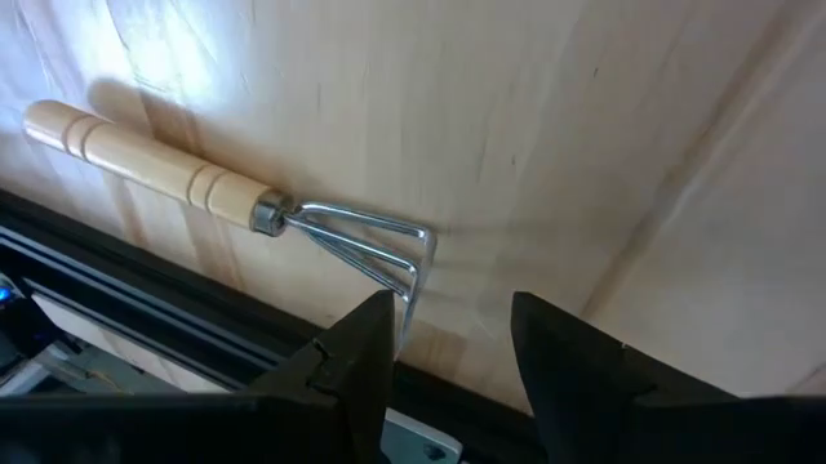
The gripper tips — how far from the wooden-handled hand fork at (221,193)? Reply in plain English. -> The distance from the fingertips to the wooden-handled hand fork at (221,193) is 8.8 cm.
